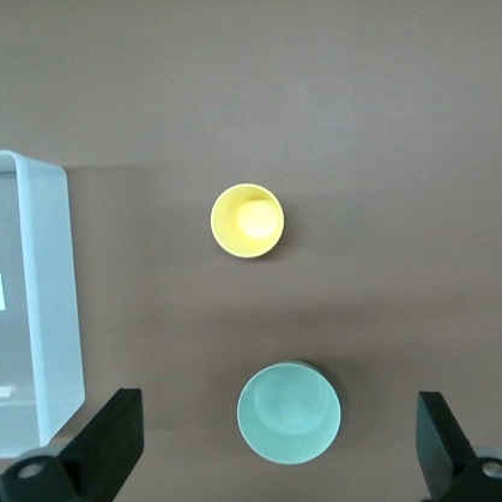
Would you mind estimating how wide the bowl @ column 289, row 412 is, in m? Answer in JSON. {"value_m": 0.121}
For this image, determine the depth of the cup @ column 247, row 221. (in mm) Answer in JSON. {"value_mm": 563}
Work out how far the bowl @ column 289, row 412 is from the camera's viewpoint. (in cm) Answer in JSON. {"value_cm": 58.3}
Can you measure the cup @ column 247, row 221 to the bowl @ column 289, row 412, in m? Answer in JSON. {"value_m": 0.247}
